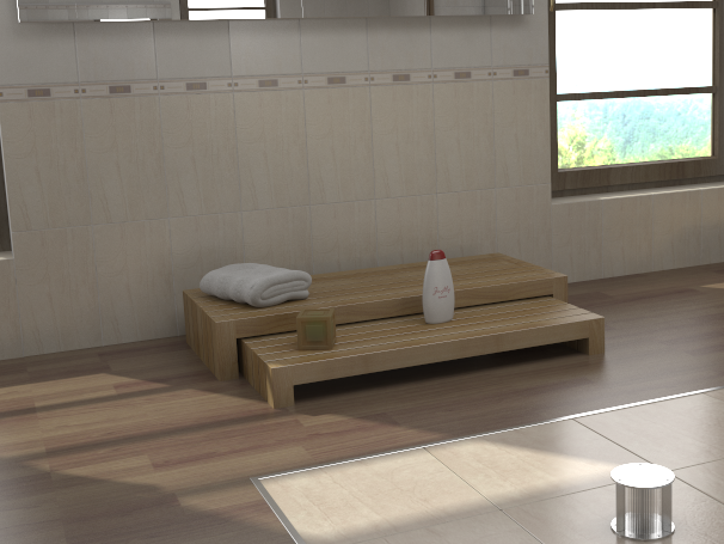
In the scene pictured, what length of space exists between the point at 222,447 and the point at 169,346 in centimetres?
127

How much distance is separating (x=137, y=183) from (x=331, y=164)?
826 millimetres

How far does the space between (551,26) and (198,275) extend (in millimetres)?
2083

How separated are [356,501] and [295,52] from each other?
2343mm

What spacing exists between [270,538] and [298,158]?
7.59 ft

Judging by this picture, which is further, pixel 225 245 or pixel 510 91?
pixel 510 91

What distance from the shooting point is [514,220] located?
5012 mm

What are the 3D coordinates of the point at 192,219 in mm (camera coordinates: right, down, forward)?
(-702, -221, 4491)

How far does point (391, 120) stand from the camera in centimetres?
472

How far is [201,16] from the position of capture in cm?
428

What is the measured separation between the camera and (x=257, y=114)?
177 inches

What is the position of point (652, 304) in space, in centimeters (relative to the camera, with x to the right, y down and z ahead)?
(130, 15, 465)

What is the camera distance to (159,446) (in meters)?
3.25

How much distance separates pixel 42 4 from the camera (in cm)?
408

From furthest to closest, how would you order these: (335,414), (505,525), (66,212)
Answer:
(66,212)
(335,414)
(505,525)

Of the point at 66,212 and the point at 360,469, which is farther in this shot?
the point at 66,212

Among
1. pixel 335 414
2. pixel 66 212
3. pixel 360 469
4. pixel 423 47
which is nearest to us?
pixel 360 469

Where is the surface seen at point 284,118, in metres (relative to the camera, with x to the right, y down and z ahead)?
(-0.33, -0.65, 4.55)

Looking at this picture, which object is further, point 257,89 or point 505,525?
point 257,89

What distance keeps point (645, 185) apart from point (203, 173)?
2357mm

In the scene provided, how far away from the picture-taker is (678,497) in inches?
104

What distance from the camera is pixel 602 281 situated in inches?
203

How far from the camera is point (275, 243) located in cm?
463
